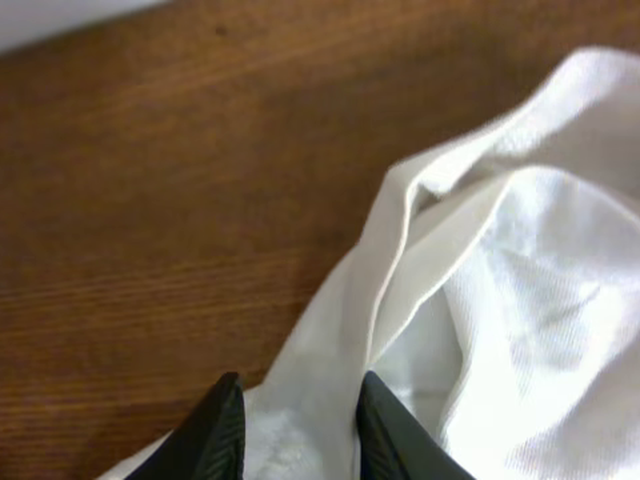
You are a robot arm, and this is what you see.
> Which sits further from the lens, point [314, 406] or point [223, 92]?
a: point [223, 92] b: point [314, 406]
a
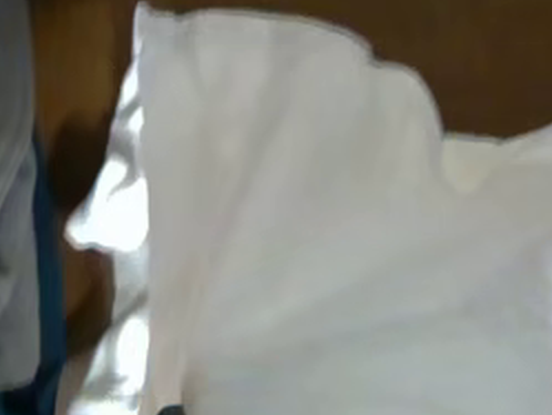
> Which sits further from the lens, point [109, 276] or point [27, 58]?
a: point [109, 276] b: point [27, 58]
a
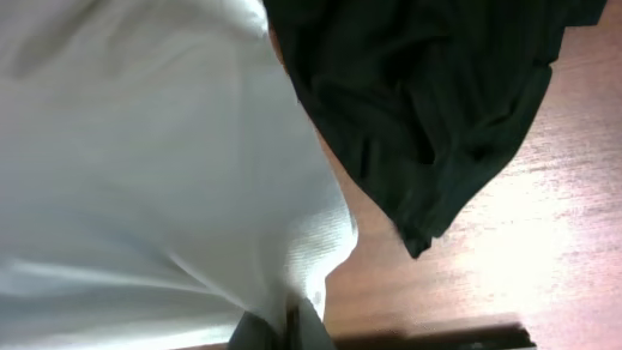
> Which sits further from the lens, point [613, 124] or point [617, 306]?
a: point [617, 306] b: point [613, 124]
a
